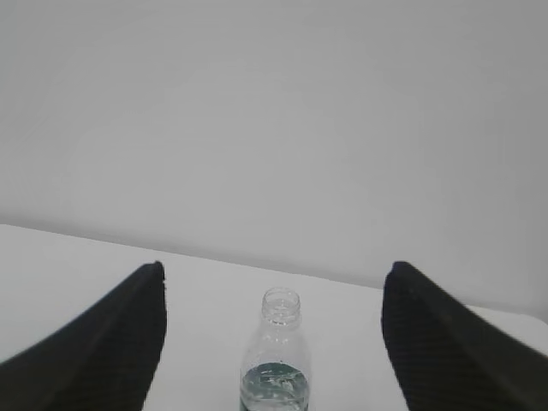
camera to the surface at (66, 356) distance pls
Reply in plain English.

The distance from the camera to the surface at (66, 356) is 0.077 m.

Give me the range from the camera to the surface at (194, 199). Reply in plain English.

The surface at (194, 199) sits 0.655 m from the camera.

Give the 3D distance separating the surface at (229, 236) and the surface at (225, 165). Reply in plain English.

Measured point to point, the surface at (229, 236) and the surface at (225, 165) are 0.123 m apart.

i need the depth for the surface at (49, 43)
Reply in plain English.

Judging by eye, the surface at (49, 43) is 0.587 m from the camera.

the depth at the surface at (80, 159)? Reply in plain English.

The estimated depth of the surface at (80, 159) from the camera is 0.662 m.

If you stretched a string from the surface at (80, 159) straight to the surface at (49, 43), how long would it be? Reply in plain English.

The surface at (49, 43) lies at a distance from the surface at (80, 159) of about 0.173 m.

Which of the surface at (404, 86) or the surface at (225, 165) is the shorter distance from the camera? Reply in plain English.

Comparing the surface at (404, 86) and the surface at (225, 165), the smaller distance from the camera belongs to the surface at (404, 86).

